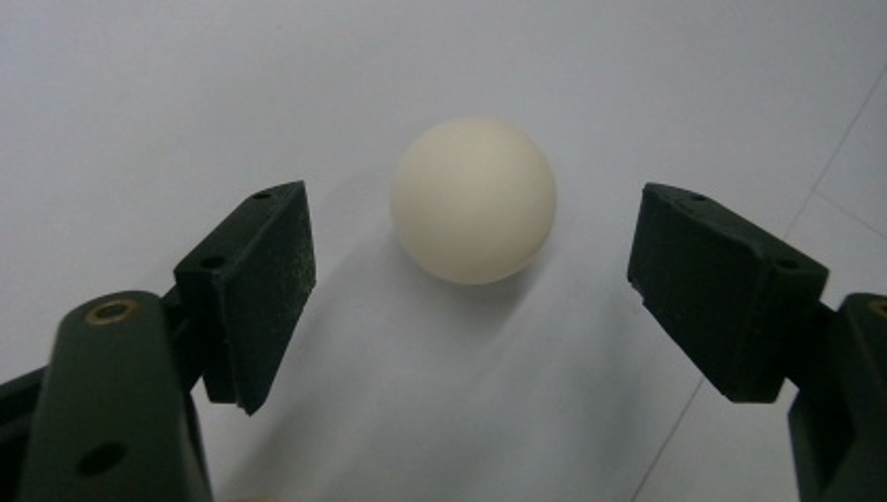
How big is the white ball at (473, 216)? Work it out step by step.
Actual size ~ 3.7 cm
Edge pixels: (473, 118), (473, 283)
Size in the image = 283 - 118 = 165 px
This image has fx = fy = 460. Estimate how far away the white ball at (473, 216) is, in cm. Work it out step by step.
Depth = focal length * actual size / size in the image = 460 * 3.7 / 165 = 10.3 cm
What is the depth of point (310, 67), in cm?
14.5
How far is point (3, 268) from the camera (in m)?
0.114
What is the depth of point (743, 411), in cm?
11.8
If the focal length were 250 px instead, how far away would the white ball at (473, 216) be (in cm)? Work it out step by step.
Depth = focal length * actual size / size in the image = 250 * 3.7 / 165 = 5.6 cm
